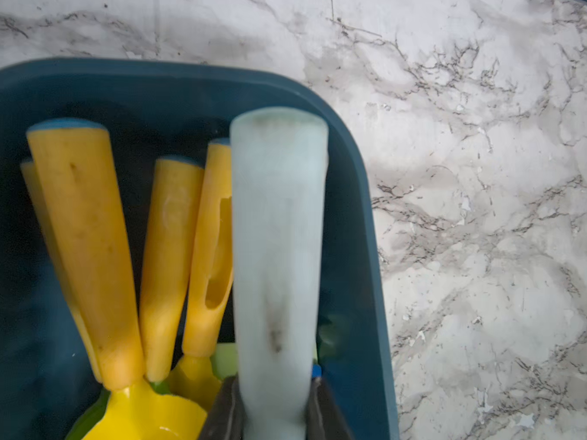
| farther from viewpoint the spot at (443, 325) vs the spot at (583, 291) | the spot at (583, 291) |
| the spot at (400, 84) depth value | 242 millimetres |
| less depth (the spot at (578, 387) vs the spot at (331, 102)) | the spot at (331, 102) |
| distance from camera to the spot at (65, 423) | 131 millimetres |
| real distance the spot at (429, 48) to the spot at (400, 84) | 47 millimetres |
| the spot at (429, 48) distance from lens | 258 millimetres |
